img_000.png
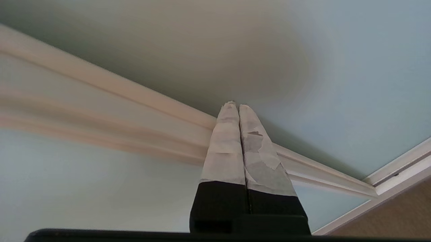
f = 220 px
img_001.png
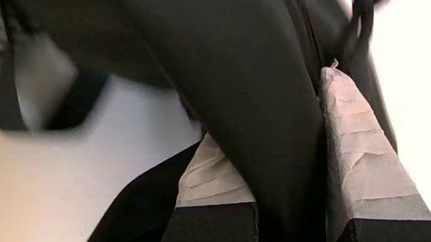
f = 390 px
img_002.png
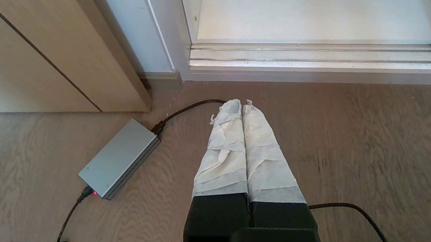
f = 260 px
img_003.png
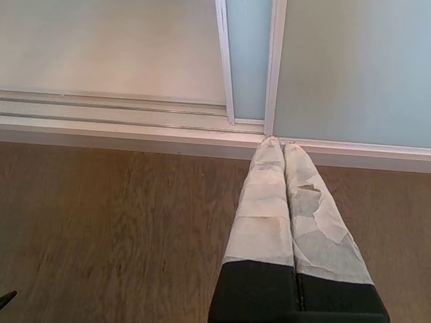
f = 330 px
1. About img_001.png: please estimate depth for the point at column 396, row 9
about 541 millimetres
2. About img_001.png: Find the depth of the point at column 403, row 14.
about 542 millimetres
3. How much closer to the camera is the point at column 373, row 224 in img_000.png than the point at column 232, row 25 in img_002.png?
287 millimetres
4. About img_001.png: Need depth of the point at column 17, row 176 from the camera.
about 343 millimetres
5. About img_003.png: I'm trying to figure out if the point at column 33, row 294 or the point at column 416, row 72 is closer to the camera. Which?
the point at column 416, row 72
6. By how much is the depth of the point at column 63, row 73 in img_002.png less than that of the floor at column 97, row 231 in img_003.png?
153 millimetres
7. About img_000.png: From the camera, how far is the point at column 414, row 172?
about 480 millimetres
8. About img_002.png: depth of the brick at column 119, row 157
about 708 millimetres
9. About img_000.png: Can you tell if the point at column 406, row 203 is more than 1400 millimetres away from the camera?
no
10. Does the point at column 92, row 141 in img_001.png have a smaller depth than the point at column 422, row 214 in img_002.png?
yes
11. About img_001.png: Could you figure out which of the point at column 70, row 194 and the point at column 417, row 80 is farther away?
the point at column 417, row 80
